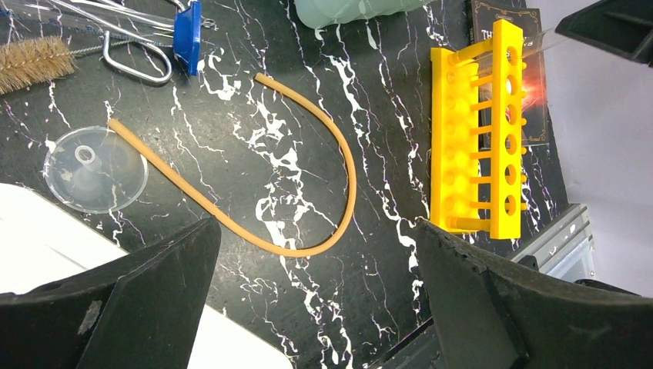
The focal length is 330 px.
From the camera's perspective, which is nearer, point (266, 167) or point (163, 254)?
point (163, 254)

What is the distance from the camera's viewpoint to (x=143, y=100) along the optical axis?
258 mm

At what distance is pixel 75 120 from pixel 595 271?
832 mm

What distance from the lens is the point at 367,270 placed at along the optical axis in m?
0.363

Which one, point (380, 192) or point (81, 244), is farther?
point (380, 192)

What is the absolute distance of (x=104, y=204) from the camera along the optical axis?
0.244m

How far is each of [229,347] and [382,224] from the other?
0.198m

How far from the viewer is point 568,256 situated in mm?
583

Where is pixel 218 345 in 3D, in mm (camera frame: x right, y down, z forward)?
(-84, 130, 273)

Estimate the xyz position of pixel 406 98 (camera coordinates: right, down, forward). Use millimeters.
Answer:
(103, -108, 398)

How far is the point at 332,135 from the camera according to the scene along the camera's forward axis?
1.127 ft

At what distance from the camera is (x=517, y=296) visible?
0.073 metres

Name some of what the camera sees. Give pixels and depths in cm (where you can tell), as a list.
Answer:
- brush [35, 61]: 21.2 cm
- glass funnel [95, 169]

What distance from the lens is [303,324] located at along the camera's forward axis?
32.2 cm

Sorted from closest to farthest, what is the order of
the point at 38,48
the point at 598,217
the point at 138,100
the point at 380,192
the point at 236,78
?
the point at 38,48 → the point at 138,100 → the point at 236,78 → the point at 380,192 → the point at 598,217

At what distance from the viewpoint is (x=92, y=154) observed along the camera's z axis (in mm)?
240

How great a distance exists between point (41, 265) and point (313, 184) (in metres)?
0.218

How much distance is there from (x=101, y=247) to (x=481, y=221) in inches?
14.60
